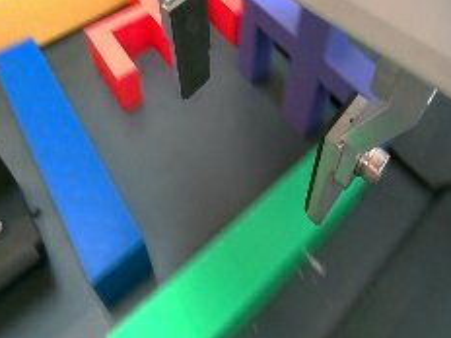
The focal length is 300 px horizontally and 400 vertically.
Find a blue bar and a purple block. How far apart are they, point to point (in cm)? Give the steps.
Blue bar: at (72, 162), depth ≈ 21.8 cm
Purple block: at (302, 47), depth ≈ 24.7 cm
Gap across the image ≈ 18.7 cm
Depth gap = 24.7 - 21.8 = 2.9 cm
Total distance = sqrt(gap across the image^2 + depth gap^2) = sqrt(18.7^2 + 2.9^2) = 18.9 cm
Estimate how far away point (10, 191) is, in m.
0.24
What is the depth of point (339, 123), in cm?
11.7
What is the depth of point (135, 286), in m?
0.22
